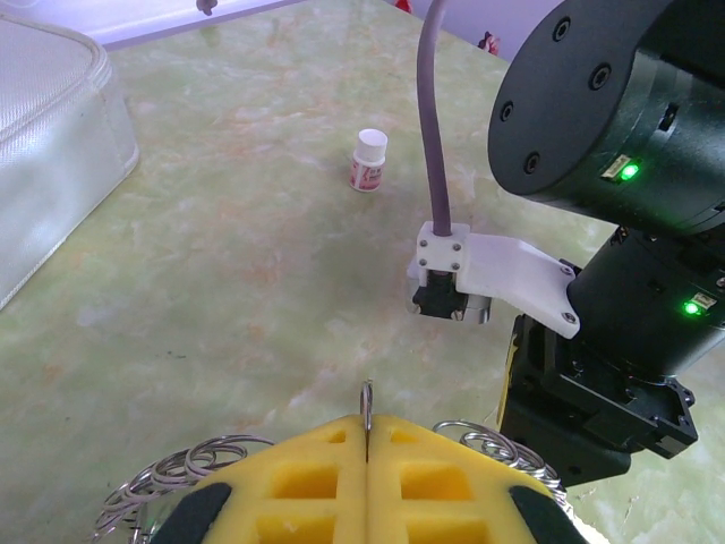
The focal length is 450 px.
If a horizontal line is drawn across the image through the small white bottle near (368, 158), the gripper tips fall below it.
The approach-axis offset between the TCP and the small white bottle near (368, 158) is 0.316 meters.
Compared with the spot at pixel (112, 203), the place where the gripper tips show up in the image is lower.
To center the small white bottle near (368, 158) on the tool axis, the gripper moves 0.002 meters left and 0.030 meters down.
